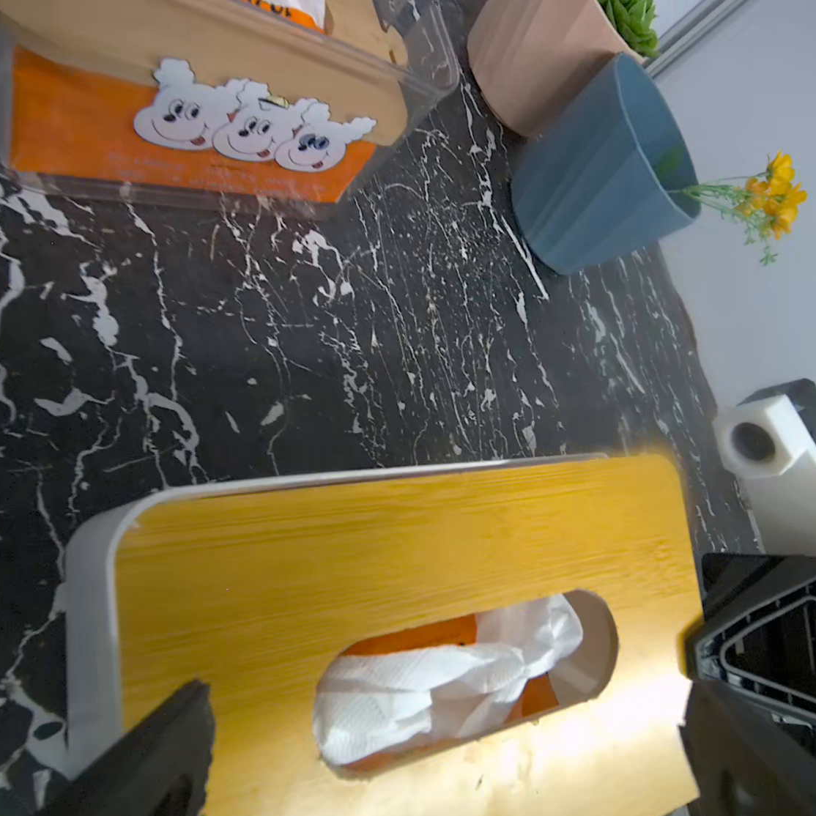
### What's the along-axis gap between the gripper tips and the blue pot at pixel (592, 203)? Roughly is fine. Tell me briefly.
That'd be 36 cm.

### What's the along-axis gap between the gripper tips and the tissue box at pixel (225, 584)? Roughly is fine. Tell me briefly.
That'd be 3 cm.

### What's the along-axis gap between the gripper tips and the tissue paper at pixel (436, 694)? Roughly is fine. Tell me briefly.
That'd be 4 cm.

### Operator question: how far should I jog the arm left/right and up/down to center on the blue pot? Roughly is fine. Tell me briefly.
Jog 11 cm right and 6 cm up.

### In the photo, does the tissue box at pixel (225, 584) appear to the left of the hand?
yes

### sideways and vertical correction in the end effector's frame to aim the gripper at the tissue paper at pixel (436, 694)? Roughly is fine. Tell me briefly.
Go 1 cm left and 5 cm down.

